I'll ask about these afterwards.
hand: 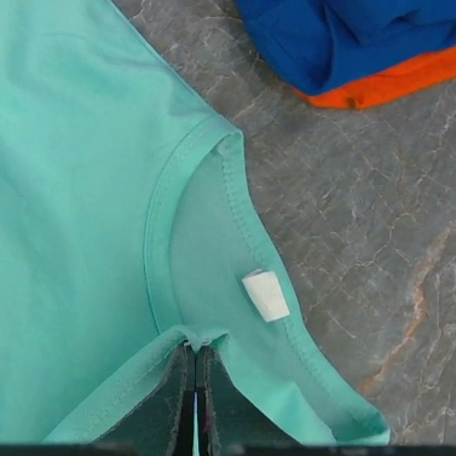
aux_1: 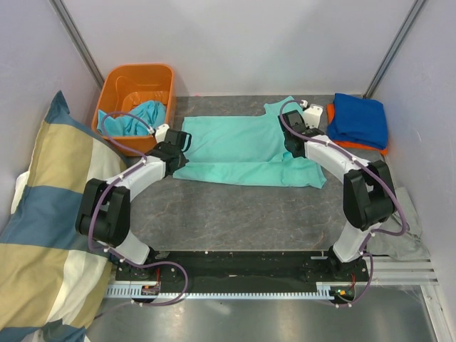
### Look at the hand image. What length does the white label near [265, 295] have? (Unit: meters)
0.027

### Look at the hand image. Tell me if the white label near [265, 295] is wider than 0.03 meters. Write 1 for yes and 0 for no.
0

